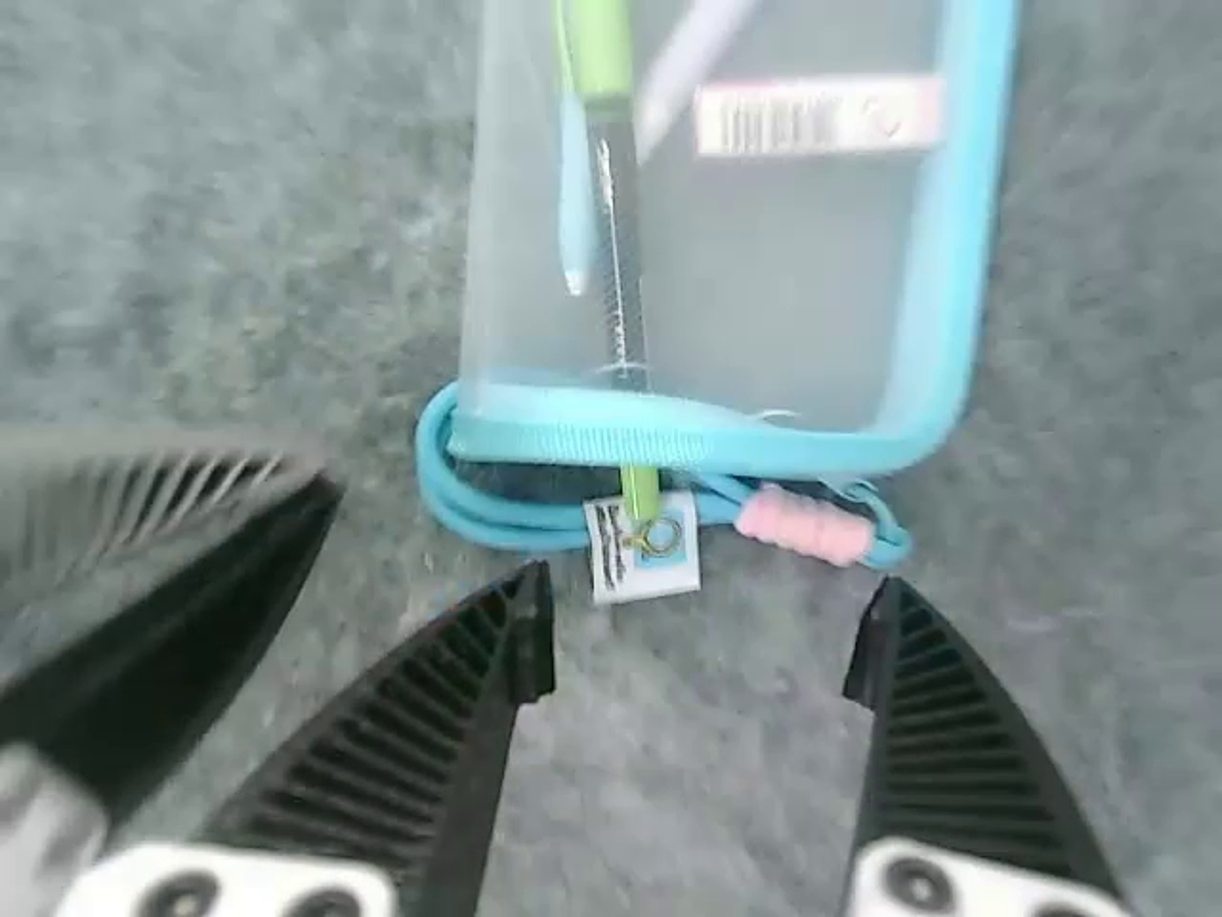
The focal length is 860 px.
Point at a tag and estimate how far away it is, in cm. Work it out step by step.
Pixel: (652, 562)
Edges: (593, 553), (697, 541)
Size in pixels = sqrt((697 - 593)^2 + (553 - 541)^2) = 105 px
Real size: about 2.9 cm
Distance = focal length * real size / size in pixels = 860 * 2.9 / 105 = 23.8 cm
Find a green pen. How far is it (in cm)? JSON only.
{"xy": [592, 27], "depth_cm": 22.0}
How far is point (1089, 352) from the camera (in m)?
0.242
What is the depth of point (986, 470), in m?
0.245
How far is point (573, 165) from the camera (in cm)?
22.5
